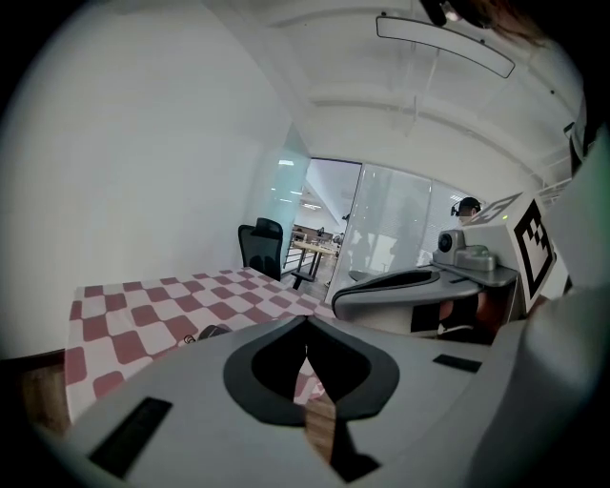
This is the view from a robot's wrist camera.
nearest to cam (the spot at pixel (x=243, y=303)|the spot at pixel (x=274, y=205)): The spot at pixel (x=243, y=303).
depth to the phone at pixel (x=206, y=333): 0.7 ft.
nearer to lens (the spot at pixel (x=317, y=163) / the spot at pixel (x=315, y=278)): The spot at pixel (x=317, y=163).
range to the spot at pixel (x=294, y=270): 11.0 ft.
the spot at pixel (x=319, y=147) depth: 7.2 ft.
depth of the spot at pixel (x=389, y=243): 6.4 ft.
